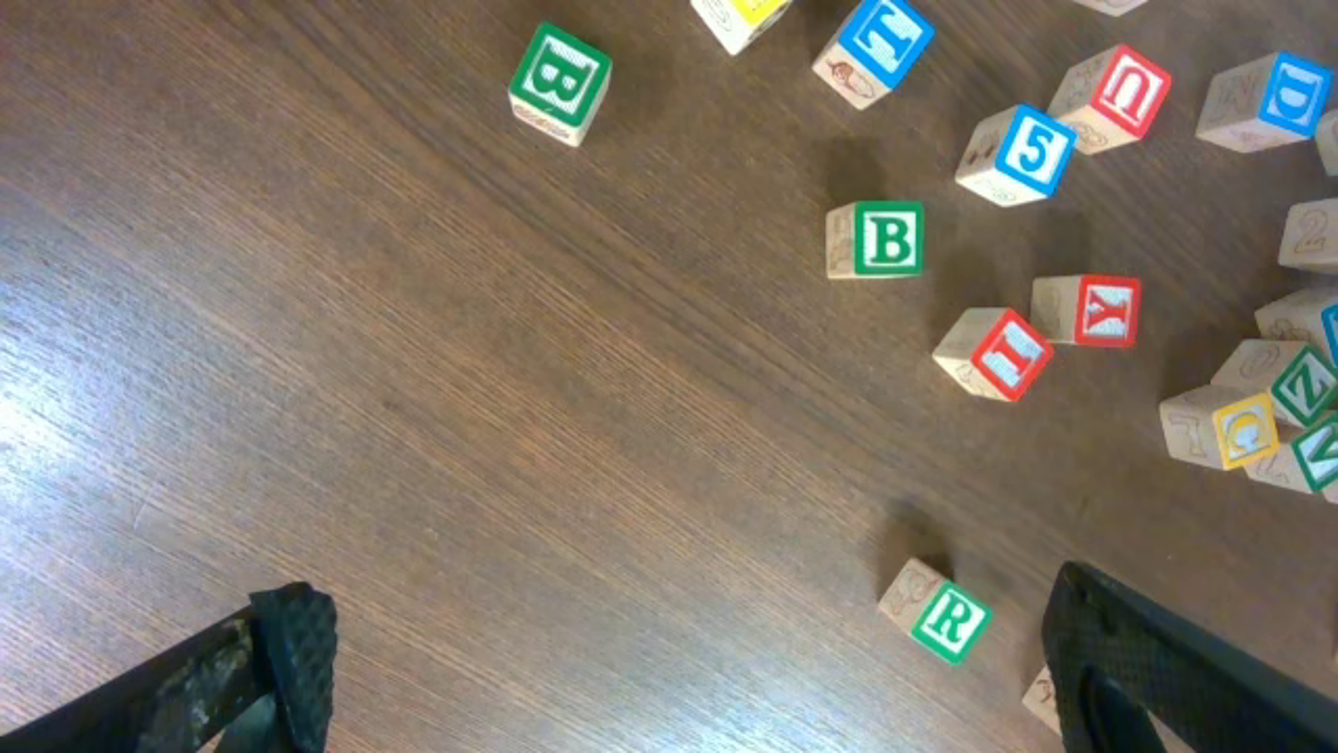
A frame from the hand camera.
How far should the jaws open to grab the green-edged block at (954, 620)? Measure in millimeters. 28 mm.
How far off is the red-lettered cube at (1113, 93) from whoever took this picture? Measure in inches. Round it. 11 in.
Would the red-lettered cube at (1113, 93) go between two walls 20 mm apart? Nope.
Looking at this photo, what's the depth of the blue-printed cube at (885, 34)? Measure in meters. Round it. 0.27 m.
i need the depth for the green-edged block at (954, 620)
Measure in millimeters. 299 mm.
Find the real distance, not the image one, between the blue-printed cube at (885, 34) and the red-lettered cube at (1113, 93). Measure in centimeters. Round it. 11 cm.
